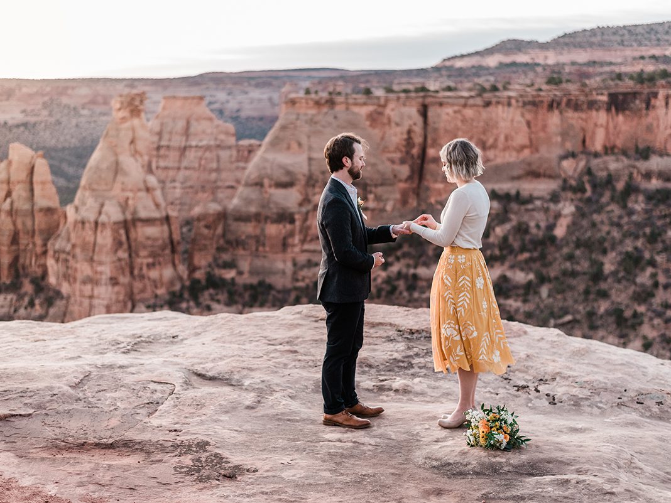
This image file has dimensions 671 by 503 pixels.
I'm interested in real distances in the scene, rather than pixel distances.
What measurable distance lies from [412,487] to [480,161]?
8.13ft

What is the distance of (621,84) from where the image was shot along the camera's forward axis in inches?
1496

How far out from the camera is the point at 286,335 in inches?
363

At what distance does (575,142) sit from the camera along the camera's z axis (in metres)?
38.4

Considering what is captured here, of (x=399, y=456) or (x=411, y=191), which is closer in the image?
(x=399, y=456)

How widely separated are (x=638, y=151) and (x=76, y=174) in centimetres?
5276

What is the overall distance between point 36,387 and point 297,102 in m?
37.1

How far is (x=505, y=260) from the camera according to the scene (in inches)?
1416

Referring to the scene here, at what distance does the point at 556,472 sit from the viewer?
526 cm

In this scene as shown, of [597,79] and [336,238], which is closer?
[336,238]

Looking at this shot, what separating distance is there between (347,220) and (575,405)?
10.4 feet

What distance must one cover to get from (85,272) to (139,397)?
33329mm

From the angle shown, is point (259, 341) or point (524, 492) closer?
point (524, 492)

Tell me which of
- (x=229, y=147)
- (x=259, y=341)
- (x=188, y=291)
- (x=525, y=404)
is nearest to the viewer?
(x=525, y=404)

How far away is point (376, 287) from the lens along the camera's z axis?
37.9m

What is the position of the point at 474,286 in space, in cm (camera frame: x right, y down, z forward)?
(107, 27, 615)

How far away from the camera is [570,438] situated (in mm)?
6079

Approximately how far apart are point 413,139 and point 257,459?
36245 mm

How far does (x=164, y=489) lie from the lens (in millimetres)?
4990

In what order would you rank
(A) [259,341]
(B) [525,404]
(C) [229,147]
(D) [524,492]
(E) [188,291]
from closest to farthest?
1. (D) [524,492]
2. (B) [525,404]
3. (A) [259,341]
4. (E) [188,291]
5. (C) [229,147]

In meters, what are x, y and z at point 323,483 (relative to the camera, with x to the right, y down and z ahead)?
(-0.08, 1.47, 5.10)

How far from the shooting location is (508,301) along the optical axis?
111 feet

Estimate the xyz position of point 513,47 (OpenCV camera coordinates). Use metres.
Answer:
(16.43, -18.83, 73.97)
